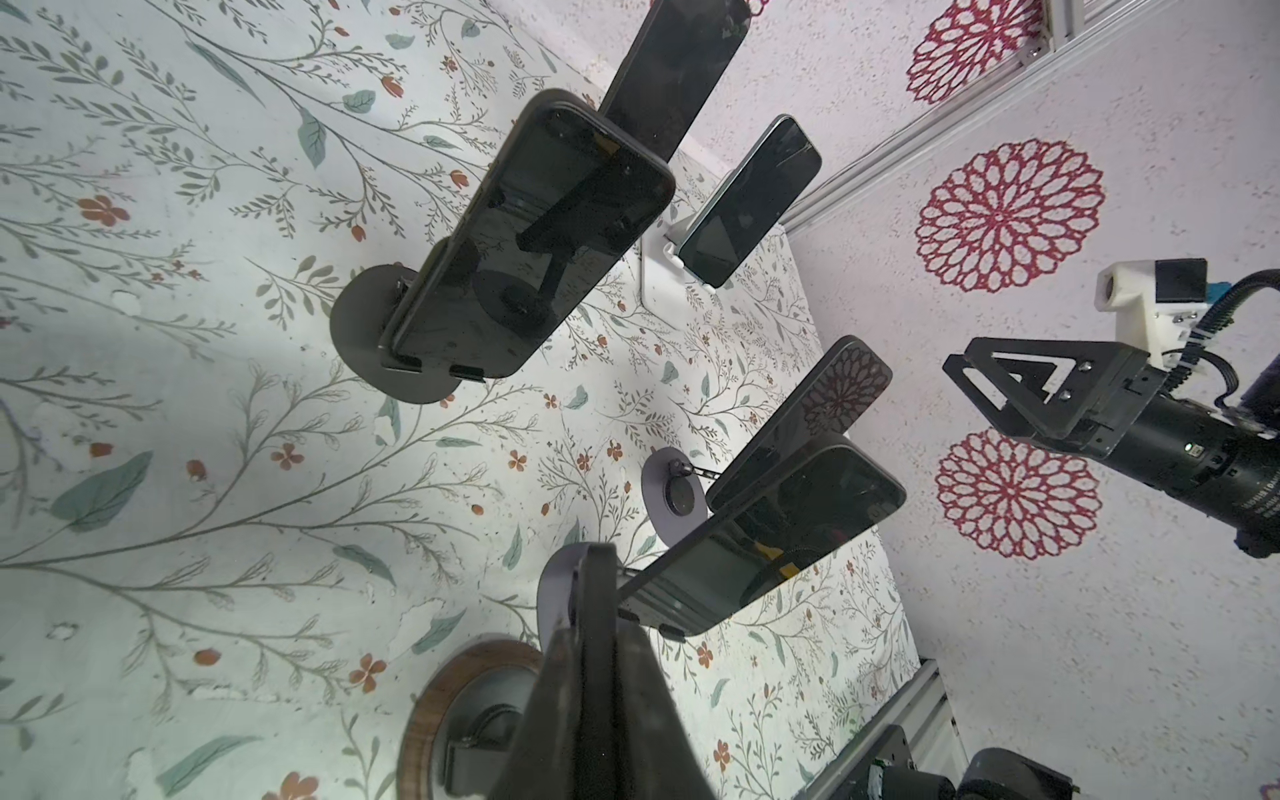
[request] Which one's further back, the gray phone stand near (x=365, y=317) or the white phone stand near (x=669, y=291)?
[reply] The white phone stand.
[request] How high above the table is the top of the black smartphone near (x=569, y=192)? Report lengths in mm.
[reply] 177 mm.
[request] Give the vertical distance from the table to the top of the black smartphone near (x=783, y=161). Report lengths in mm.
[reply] 165 mm.
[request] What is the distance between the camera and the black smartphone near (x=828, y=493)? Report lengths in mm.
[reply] 203 mm.
